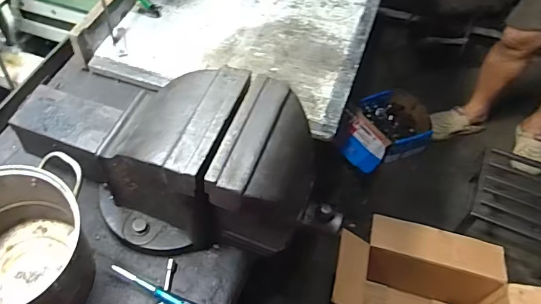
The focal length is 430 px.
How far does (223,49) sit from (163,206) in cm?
49.0

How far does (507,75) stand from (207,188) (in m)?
1.78

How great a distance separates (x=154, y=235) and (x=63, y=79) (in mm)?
495

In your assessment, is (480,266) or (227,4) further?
(480,266)

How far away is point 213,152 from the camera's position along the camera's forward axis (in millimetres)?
538

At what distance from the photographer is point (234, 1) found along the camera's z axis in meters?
1.14

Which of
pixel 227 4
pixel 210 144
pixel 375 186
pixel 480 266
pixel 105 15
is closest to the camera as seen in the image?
pixel 210 144

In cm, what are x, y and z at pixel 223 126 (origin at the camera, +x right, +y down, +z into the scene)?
(-6.5, -3.4, 56.6)

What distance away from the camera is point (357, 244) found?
1.35 m

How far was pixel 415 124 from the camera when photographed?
2111 mm

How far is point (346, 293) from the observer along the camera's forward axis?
130.9cm

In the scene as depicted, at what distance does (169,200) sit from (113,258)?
7.28 inches

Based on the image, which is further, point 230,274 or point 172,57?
point 172,57

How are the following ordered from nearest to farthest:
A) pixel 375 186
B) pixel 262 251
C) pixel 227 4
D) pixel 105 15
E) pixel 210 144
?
pixel 210 144 < pixel 262 251 < pixel 105 15 < pixel 227 4 < pixel 375 186

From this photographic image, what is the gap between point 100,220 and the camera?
0.76 meters

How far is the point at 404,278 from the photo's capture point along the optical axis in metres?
1.49

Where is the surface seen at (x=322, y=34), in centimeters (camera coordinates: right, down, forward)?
(11.7, -28.5, 108.9)

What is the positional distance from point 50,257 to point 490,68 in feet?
6.22

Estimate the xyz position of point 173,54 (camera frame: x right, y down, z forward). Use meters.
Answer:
(-0.235, -0.234, 1.009)

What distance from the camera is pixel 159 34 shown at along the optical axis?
1041mm

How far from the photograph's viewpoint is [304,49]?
1053 mm

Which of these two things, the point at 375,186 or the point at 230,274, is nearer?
the point at 230,274

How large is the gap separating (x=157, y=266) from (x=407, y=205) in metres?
1.44
